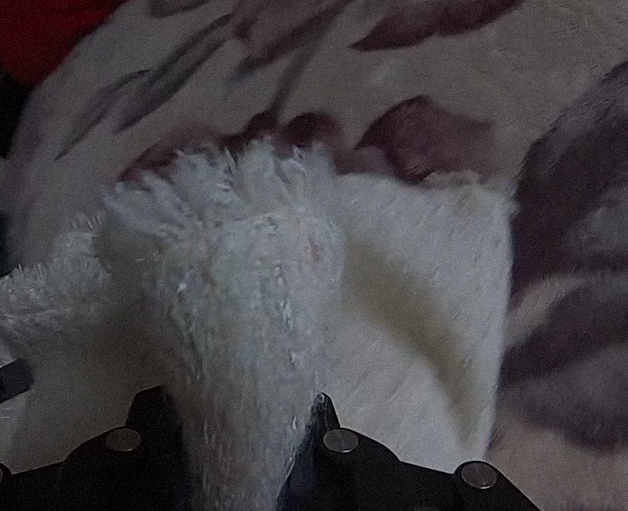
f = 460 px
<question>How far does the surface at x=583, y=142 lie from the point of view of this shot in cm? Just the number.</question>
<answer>19.0</answer>
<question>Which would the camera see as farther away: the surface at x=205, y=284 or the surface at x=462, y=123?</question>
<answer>surface at x=462, y=123</answer>
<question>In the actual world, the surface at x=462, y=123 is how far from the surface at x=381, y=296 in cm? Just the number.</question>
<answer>11.8</answer>
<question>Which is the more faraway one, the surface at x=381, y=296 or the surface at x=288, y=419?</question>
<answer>surface at x=381, y=296</answer>
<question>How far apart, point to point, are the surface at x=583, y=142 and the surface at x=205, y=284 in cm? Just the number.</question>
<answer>19.5</answer>
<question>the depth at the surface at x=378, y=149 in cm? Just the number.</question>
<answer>25.8</answer>
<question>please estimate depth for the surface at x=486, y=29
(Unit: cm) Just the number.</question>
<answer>23.8</answer>
